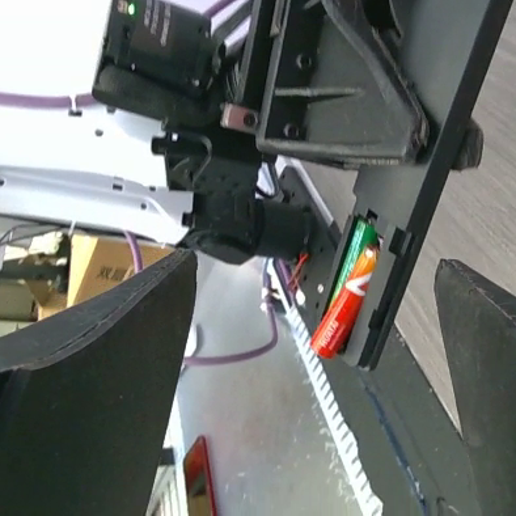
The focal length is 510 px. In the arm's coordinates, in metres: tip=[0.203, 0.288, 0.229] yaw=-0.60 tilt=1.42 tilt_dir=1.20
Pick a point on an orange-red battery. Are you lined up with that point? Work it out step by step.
Orange-red battery: at (335, 326)
Going straight down, the gripper lands at: (400, 280)
Gap right in the picture ~ -0.028 m
Gap up in the picture ~ -0.012 m
Picture right, in the arm's axes = (cos(yaw), sin(yaw)) = (cos(-0.60), sin(-0.60)) = (0.825, -0.565)
Picture up, in the arm's axes = (-sin(yaw), cos(yaw)) = (0.565, 0.825)
Move = gap right * picture right + gap up * picture up = -0.028 * (0.825, -0.565) + (-0.012) * (0.565, 0.825) = (-0.030, 0.006) m
New position = tip + move = (0.203, 0.288) + (-0.030, 0.006) = (0.173, 0.294) m
Distance to move = sqrt((-0.030)**2 + 0.006**2) = 0.031 m
Lined up (within 0.02 m)? 0.031 >= 0.02, so no
